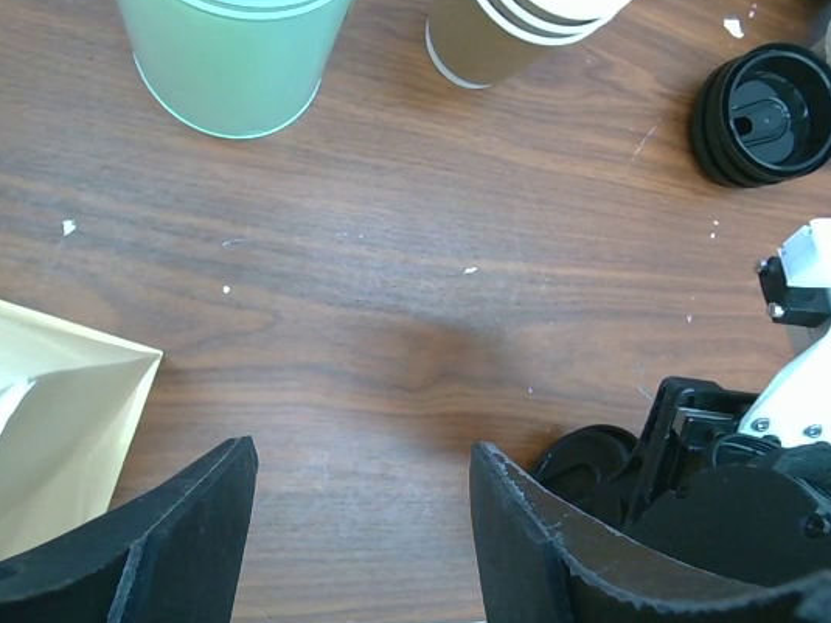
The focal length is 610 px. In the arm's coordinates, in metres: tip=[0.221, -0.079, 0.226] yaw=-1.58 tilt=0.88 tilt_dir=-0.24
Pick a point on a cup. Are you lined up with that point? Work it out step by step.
Cup: at (230, 50)
Going straight down, the gripper lands at: (278, 397)
Offset right in the picture: about -0.030 m
Offset up in the picture: about 0.147 m
Picture right, in the arm's axes = (cos(yaw), sin(yaw)) = (cos(-1.58), sin(-1.58)) = (-0.009, -1.000)
Picture up, in the arm's axes = (-sin(yaw), cos(yaw)) = (1.000, -0.009)
Move = offset right * picture right + offset up * picture up = -0.030 * (-0.009, -1.000) + 0.147 * (1.000, -0.009) = (0.147, 0.029) m
New position = tip + move = (0.221, -0.079) + (0.147, 0.029) = (0.368, -0.050) m
Distance to move = sqrt(0.147^2 + 0.029^2) = 0.150 m
Lined up (within 0.02 m)? 0.150 >= 0.02, so no
